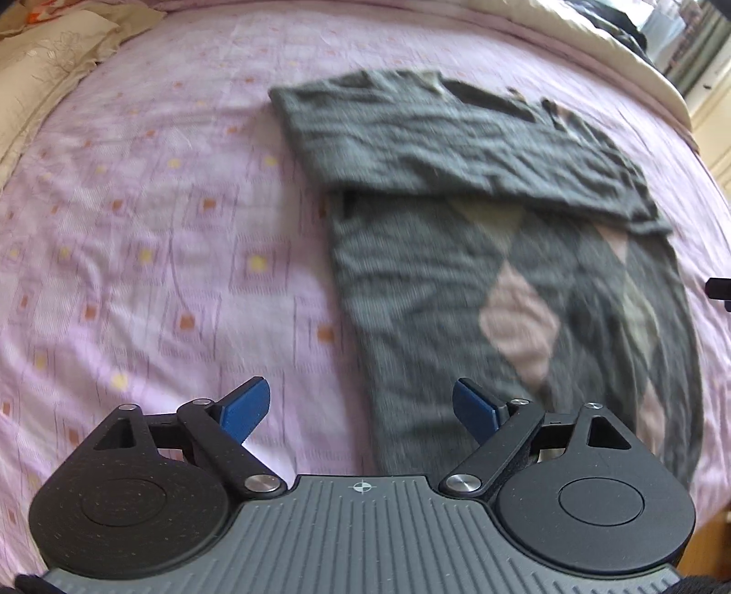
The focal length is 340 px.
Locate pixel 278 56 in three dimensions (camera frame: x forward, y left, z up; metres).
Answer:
(0.311, 0.097, 0.290)

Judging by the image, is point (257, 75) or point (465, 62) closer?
point (257, 75)

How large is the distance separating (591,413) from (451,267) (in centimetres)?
15.2

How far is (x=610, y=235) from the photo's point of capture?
0.869 feet

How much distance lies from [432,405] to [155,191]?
0.807 ft

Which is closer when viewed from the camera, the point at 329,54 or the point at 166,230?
the point at 166,230

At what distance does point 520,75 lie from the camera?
0.388 m

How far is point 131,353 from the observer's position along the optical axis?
0.557 feet

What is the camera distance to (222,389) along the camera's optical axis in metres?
0.172

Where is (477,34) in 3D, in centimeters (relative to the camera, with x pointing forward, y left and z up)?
(44.7, -21.2, 49.3)

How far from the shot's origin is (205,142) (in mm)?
240

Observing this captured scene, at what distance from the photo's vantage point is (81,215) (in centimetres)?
20.0

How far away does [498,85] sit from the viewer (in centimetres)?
35.3

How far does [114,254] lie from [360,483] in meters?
0.229

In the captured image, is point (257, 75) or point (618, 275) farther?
point (257, 75)

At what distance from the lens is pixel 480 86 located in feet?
1.121

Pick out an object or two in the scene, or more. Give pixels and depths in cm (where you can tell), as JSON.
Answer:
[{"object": "pink patterned bedsheet", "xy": [160, 238], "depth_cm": 20.2}, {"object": "grey sweater", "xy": [438, 283], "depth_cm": 21.1}, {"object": "sleeve", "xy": [457, 141], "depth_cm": 25.6}, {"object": "beige duvet", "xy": [594, 41]}, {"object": "wooden floor", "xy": [712, 543]}]

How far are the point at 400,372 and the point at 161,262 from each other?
16.6 cm
